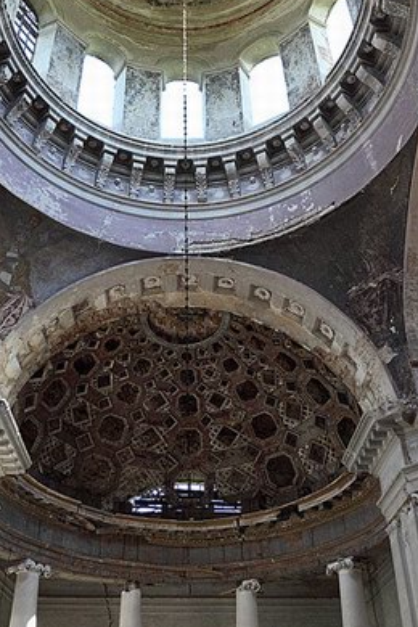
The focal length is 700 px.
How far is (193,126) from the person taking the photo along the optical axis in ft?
48.3

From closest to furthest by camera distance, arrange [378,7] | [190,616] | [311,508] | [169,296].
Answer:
1. [378,7]
2. [169,296]
3. [311,508]
4. [190,616]

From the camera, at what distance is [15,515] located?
1512 cm

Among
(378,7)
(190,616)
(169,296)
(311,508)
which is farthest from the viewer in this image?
(190,616)

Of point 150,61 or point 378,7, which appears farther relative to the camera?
point 150,61

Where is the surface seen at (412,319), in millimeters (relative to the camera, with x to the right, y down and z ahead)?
(3189, 98, 11209)

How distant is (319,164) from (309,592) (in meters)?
11.6

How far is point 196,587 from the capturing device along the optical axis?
17.7 meters

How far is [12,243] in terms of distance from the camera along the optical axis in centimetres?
1115

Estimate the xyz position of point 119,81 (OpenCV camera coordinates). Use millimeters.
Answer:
(-1928, -4969, 15190)

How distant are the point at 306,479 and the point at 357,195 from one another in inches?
311

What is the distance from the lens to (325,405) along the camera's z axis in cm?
1545

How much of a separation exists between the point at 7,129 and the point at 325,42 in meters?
6.82

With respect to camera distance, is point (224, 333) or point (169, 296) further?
point (224, 333)

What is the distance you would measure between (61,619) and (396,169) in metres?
14.3

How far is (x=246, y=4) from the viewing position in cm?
1601

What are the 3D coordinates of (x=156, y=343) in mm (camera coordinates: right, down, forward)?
(-1187, 678, 15756)

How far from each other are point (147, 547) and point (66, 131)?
1003cm

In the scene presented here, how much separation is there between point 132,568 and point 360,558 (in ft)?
17.6

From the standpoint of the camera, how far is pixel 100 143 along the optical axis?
12.5 meters

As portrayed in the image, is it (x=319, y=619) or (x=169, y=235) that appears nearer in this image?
(x=169, y=235)

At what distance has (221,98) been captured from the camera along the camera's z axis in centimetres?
1527

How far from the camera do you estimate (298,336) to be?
40.8 ft
